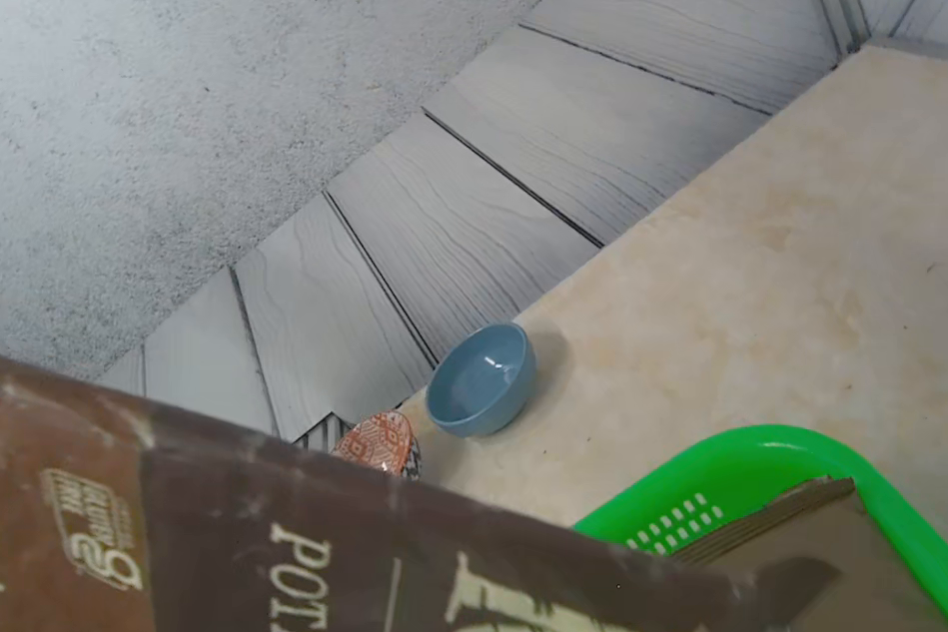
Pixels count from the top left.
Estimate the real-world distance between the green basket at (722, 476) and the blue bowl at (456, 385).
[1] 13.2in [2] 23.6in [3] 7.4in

[1] 13.2in

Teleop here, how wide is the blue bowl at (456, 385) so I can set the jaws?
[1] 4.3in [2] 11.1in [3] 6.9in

[1] 4.3in

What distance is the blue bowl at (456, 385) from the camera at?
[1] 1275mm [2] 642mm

[2] 642mm

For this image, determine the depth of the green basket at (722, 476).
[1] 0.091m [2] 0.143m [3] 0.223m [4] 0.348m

[4] 0.348m

